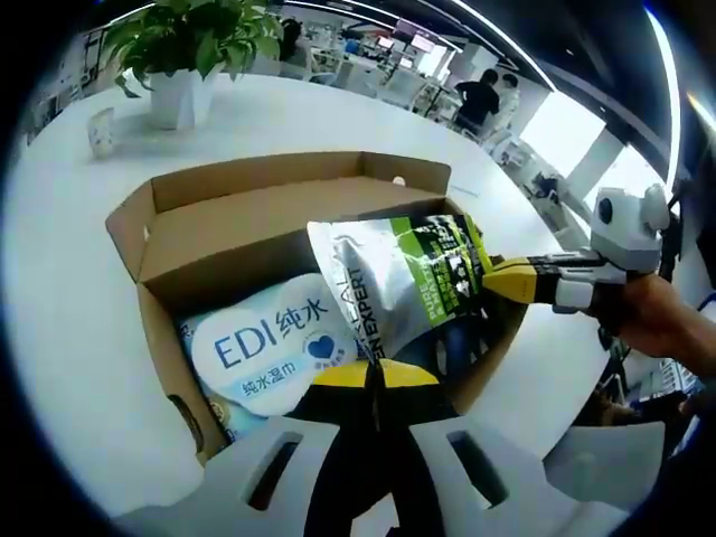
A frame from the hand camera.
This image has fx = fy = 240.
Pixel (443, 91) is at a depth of two thousand nine hundred seventy-three millimetres.
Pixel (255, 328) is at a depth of one hundred twenty-four millimetres.
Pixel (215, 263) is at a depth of one hundred sixteen millimetres.
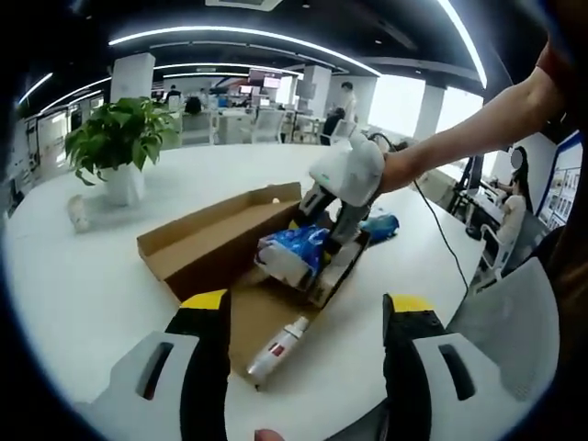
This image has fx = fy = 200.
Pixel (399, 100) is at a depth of four thousand four hundred sixty-five millimetres.
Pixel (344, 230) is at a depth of two hundred sixty-two millimetres.
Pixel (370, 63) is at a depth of four thousand three hundred eleven millimetres.
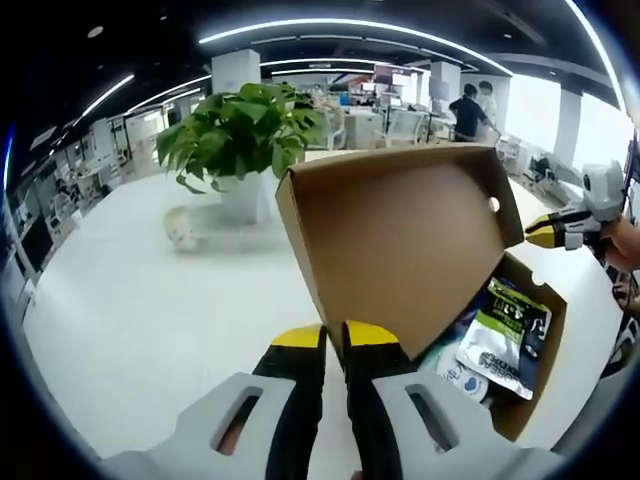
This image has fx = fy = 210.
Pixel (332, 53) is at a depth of four thousand four hundred eighty-five millimetres.
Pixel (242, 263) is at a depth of three hundred sixty-two millimetres.
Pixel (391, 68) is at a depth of two thousand four hundred seventy-three millimetres.
